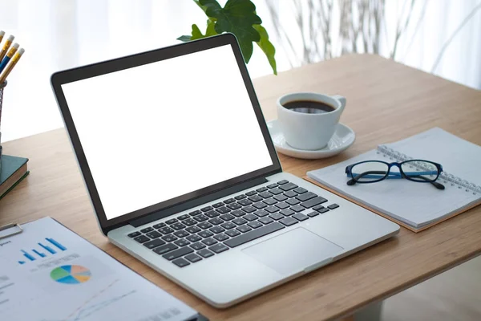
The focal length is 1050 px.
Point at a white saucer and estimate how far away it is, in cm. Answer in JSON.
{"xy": [327, 152], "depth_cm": 151.9}
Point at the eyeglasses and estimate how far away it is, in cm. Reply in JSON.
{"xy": [394, 172], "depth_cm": 147.4}
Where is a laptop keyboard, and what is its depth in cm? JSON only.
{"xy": [231, 223], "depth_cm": 132.2}
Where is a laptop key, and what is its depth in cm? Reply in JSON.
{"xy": [254, 234], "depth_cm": 130.0}
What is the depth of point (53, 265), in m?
1.235
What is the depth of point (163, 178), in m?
1.358
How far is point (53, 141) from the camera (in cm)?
158.6
